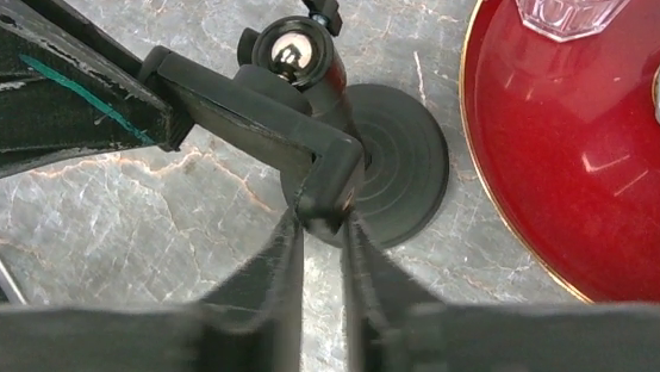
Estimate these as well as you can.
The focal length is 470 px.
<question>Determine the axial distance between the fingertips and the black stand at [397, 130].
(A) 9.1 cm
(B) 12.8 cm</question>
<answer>B</answer>
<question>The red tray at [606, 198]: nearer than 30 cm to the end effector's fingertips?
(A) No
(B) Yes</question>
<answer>B</answer>
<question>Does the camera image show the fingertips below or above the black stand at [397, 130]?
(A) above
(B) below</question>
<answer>B</answer>
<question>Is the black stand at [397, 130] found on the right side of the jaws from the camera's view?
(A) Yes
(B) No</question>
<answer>A</answer>
